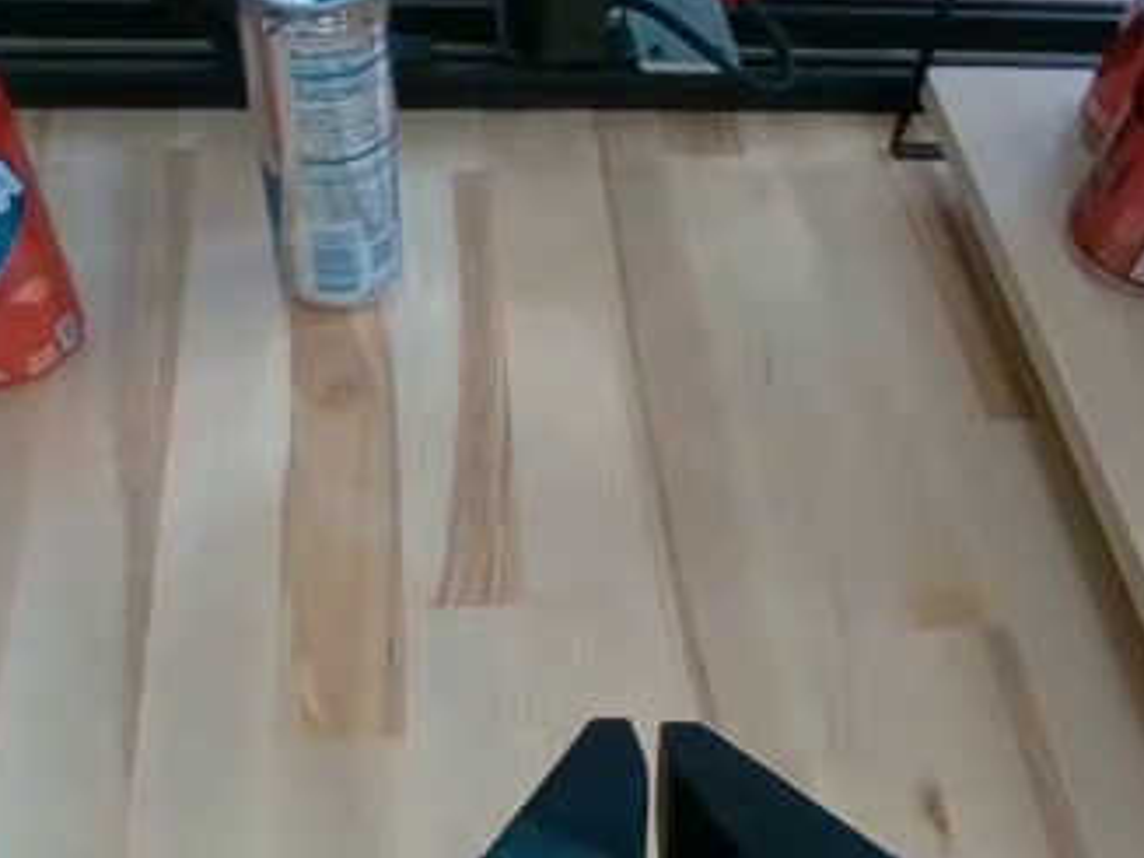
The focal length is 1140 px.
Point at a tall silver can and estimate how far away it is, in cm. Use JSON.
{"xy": [309, 29], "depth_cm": 36.9}
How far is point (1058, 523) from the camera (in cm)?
44.3
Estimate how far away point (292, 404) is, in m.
0.444
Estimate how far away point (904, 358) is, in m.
0.483
